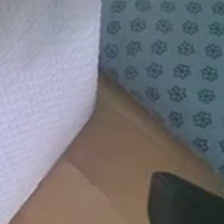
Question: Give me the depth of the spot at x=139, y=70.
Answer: The spot at x=139, y=70 lies at roughly 0.294 meters from the camera.

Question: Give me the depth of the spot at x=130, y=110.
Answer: The spot at x=130, y=110 lies at roughly 0.315 meters from the camera.

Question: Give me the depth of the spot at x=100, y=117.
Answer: The spot at x=100, y=117 lies at roughly 0.315 meters from the camera.

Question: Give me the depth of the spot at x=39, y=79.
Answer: The spot at x=39, y=79 lies at roughly 0.211 meters from the camera.

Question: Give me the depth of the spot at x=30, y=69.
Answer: The spot at x=30, y=69 lies at roughly 0.198 meters from the camera.

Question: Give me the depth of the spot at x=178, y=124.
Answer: The spot at x=178, y=124 lies at roughly 0.282 meters from the camera.

